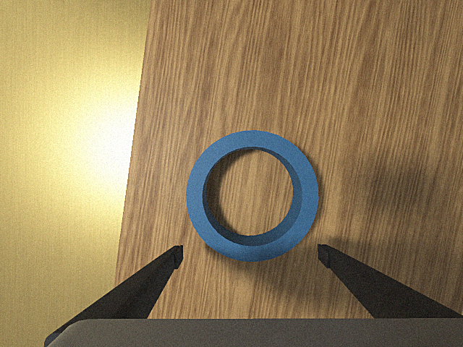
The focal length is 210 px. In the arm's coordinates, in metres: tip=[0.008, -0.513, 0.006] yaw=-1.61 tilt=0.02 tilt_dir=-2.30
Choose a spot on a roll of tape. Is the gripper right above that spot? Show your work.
Roll of tape: pixel (270, 238)
Where the gripper would land: (246, 235)
Error right in the image ~ 0.017 m
Error up in the image ~ 0.003 m
Image right, in the arm's axes = (cos(yaw), sin(yaw)) = (cos(-1.61), sin(-1.61)) = (-0.039, -0.999)
Image up, in the arm's axes = (-sin(yaw), cos(yaw)) = (0.999, -0.039)
Move = error right * image right + error up * image up = 0.017 * (-0.039, -0.999) + 0.003 * (0.999, -0.039) = (0.002, -0.017) m
New position = tip + move = (0.008, -0.513) + (0.002, -0.017) = (0.010, -0.530) m
Distance to move = sqrt(0.002**2 + (-0.017)**2) = 0.017 m
Lined up (within 0.02 m)? 0.017 < 0.02, so yes
